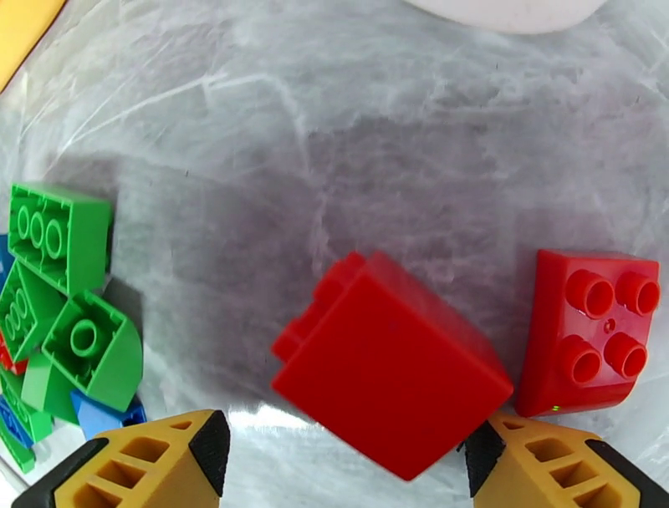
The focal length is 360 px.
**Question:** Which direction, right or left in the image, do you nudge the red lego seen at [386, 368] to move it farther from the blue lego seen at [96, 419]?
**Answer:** right

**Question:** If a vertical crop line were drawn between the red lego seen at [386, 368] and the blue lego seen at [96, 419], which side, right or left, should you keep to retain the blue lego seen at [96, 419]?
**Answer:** left

